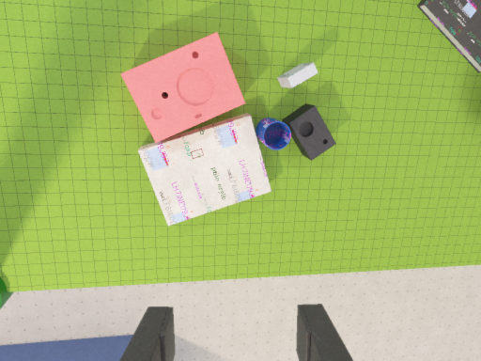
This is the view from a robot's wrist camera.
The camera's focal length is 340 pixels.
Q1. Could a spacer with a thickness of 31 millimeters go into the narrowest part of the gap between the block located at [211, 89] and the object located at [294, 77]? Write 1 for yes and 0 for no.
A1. 1

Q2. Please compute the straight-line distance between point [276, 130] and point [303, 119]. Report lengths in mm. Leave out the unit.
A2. 45

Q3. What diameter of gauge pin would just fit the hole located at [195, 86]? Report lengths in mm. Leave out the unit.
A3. 44

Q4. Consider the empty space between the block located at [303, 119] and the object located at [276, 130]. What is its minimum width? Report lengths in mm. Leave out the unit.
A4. 5

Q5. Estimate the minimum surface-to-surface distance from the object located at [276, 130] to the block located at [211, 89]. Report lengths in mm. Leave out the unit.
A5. 41

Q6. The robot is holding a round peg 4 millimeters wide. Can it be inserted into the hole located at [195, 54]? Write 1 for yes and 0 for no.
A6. 1

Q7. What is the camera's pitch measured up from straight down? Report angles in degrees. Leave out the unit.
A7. 19

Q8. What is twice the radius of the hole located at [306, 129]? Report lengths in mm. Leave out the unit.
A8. 21

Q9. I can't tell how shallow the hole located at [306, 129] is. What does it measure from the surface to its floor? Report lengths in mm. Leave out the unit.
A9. 11

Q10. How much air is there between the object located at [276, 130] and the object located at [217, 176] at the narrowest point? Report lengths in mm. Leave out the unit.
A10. 4

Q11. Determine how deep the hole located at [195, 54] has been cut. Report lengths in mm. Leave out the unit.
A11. 7

